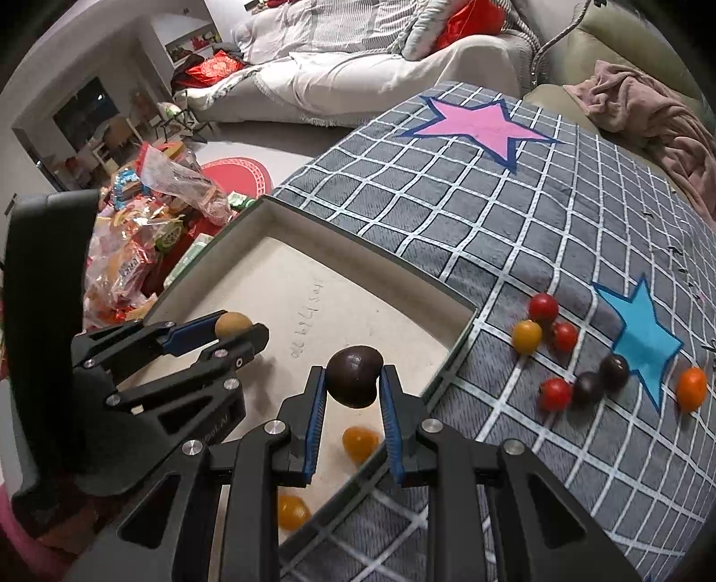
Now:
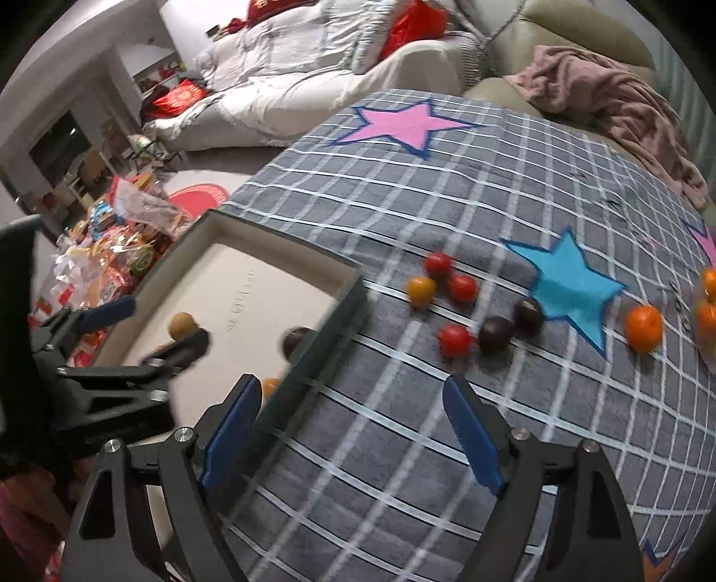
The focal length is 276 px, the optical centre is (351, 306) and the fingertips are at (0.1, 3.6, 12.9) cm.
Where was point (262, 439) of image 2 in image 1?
[346, 493]
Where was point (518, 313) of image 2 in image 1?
[605, 368]
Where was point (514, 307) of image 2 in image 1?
[601, 360]
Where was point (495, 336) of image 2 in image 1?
[589, 394]
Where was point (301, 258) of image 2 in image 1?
[381, 272]
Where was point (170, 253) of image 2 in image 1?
[216, 241]
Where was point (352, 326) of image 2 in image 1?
[453, 367]
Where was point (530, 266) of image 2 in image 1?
[617, 317]
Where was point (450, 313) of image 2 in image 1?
[549, 362]
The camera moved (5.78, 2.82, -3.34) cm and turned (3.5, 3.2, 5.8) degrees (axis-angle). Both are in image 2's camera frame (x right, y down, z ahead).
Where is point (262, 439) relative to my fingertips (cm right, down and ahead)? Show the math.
Match in image 1: (346, 493)
Lens distortion: too large to triangulate
Depth ≈ 15.9 cm
Right of the camera ≈ -5.8 cm
Down from the camera ≈ 8.8 cm
From the fingertips = (right, down, depth) - fingertips = (-5.8, 8.8, 15.9) - (0.1, 3.6, 12.9) = (-5.9, 5.2, 3.0) cm
Between the fingers? no
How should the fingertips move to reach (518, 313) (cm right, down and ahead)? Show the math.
Match in image 1: (605, 368)
Lens distortion: too large to triangulate
Depth ≈ 16.0 cm
Right of the camera ≈ 11.2 cm
Down from the camera ≈ 0.5 cm
From the fingertips = (right, down, depth) - fingertips = (11.2, 0.5, 16.0) - (0.1, 3.6, 12.9) = (11.1, -3.1, 3.1) cm
Between the fingers? no
